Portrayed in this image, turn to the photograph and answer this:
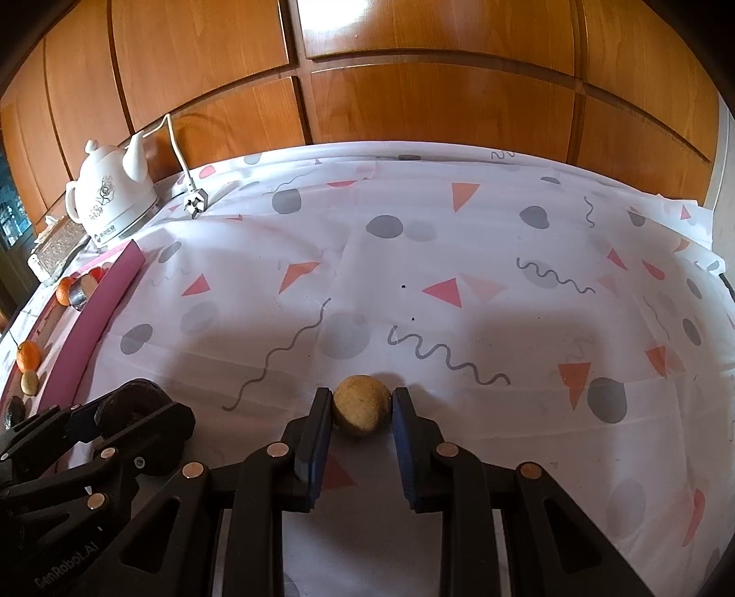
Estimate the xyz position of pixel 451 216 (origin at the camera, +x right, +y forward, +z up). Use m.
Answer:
(0.077, 0.221, 0.089)

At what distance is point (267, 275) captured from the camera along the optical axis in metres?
0.193

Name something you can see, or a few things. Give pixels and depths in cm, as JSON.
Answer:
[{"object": "small tan fruit", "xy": [362, 404], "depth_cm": 10.7}]

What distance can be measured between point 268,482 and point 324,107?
0.413 meters

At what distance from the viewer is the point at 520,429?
0.105 metres

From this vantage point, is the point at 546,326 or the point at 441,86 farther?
the point at 441,86

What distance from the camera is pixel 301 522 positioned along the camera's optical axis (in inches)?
3.50

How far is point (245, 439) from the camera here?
11.4 cm

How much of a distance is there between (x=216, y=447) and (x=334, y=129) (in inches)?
15.44

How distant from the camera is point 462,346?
0.140 metres

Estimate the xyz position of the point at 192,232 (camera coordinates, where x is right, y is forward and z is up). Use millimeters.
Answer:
(-174, 245, 91)

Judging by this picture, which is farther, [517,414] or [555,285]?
[555,285]

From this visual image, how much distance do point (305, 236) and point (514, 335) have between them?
0.561 feet

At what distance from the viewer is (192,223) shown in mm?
248

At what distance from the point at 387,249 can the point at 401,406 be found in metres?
0.131

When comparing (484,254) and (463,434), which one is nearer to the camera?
(463,434)

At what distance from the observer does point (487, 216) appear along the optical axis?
21.5 centimetres

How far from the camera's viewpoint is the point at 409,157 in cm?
32.2
